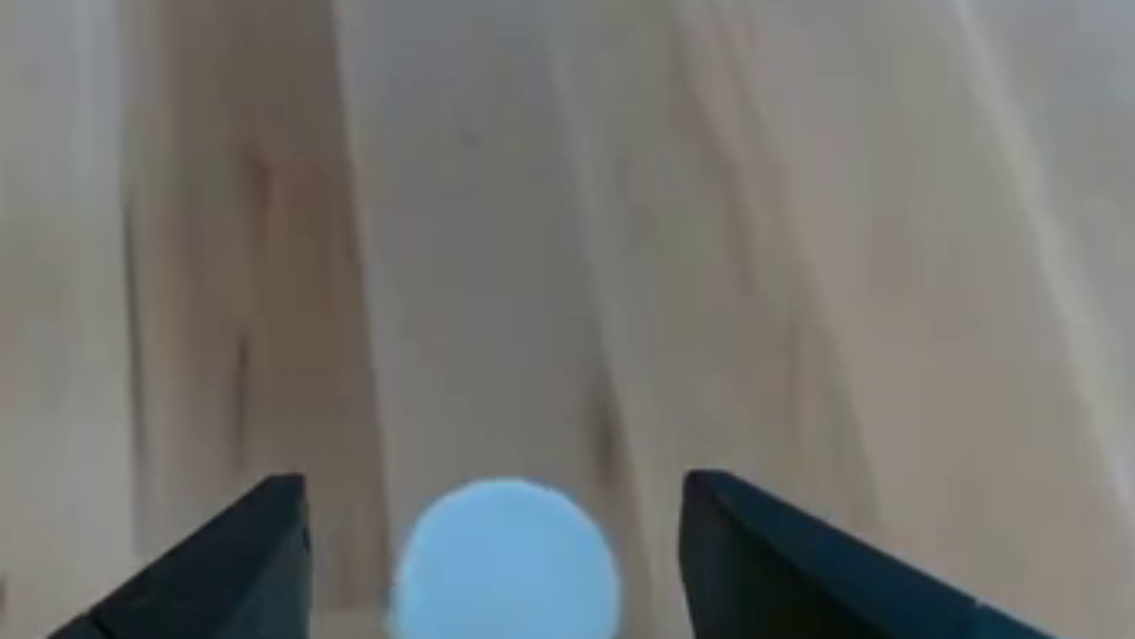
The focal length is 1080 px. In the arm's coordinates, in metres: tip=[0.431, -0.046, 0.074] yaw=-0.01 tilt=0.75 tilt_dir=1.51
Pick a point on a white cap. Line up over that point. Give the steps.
White cap: pixel (504, 590)
Going straight down, the gripper lands at: (496, 548)
Offset right in the image ≈ 0.001 m
Offset up in the image ≈ -0.005 m
Image right, in the arm's axes = (cos(yaw), sin(yaw)) = (cos(-0.01), sin(-0.01)) = (1.000, -0.010)
Image up, in the arm's axes = (-sin(yaw), cos(yaw)) = (0.010, 1.000)
Move = offset right * image right + offset up * image up = 0.001 * (1.000, -0.010) + (-0.005) * (0.010, 1.000) = (0.001, -0.005) m
New position = tip + move = (0.431, -0.046) + (0.001, -0.005) = (0.432, -0.051) m
Distance to move = sqrt(0.001^2 + (-0.005)^2) = 0.005 m
Lined up before moving (within 0.02 m)? 0.005 < 0.02, so yes
